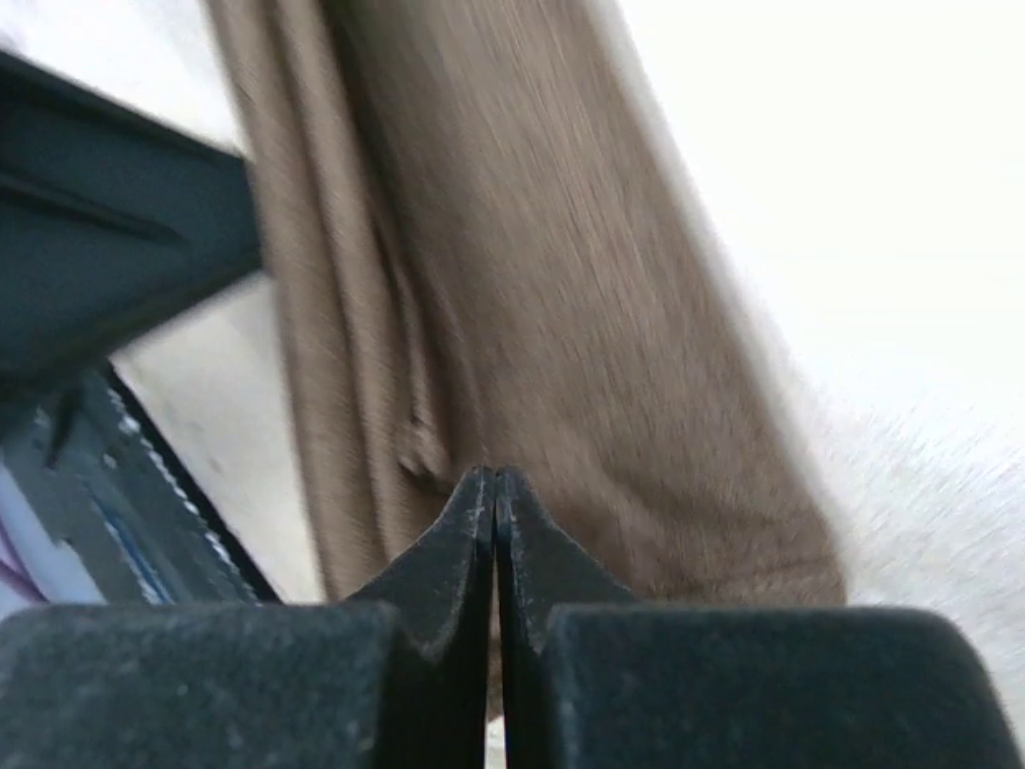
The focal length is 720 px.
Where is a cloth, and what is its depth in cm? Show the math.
Position in the image: (511, 332)
Endpoints: (285, 349), (705, 265)
Apparent size = sqrt((705 - 285)**2 + (349 - 265)**2) = 428 px
Physical size ~ 9.9 cm
Distance = focal length * physical size / apparent size = 720 * 9.9 / 428 = 16.7 cm
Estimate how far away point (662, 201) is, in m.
0.157
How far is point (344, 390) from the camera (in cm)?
17.7
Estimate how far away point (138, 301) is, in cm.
15.0
